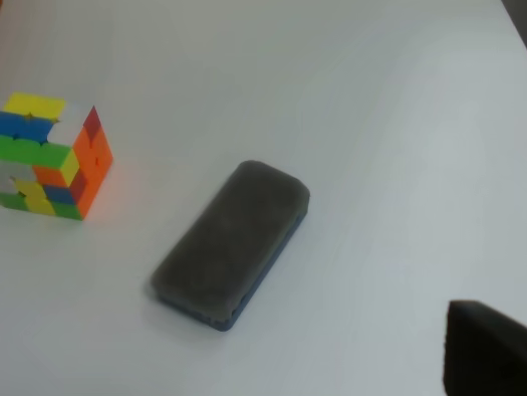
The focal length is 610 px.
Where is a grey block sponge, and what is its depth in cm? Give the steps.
Position in the image: (232, 243)
Edge pixels: (184, 313), (279, 170)
Apparent span = √((279 - 184)² + (313 - 170)²) = 172 px
Actual span ≈ 10.6 cm
Depth = focal length × actual span / apparent span = 610 × 10.6 / 172 = 37.6 cm
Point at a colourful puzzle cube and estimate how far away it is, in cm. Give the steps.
Position in the image: (50, 157)
Edge pixels: (43, 213), (63, 99)
Apparent span = √((63 - 43)² + (213 - 99)²) = 116 px
Actual span ≈ 6.8 cm
Depth = focal length × actual span / apparent span = 610 × 6.8 / 116 = 35.8 cm
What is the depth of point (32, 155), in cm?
33.4
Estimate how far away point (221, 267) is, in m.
0.341
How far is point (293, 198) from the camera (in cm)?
37.2
